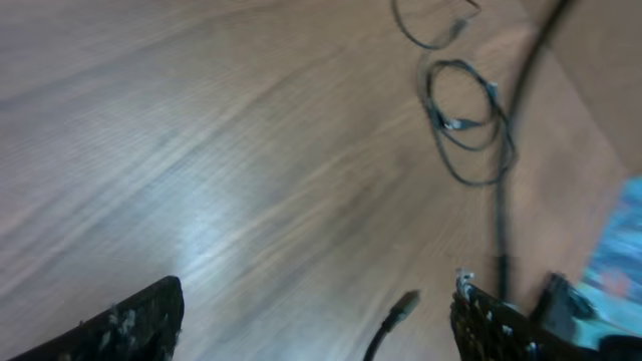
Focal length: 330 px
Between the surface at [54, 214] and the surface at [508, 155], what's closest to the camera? the surface at [54, 214]
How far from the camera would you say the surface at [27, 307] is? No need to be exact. ~26 cm
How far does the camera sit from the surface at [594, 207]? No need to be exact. ~64 cm
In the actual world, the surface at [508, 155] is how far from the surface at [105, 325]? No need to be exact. ~62 cm
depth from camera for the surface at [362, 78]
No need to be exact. ~46 cm
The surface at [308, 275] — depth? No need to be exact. ~36 cm
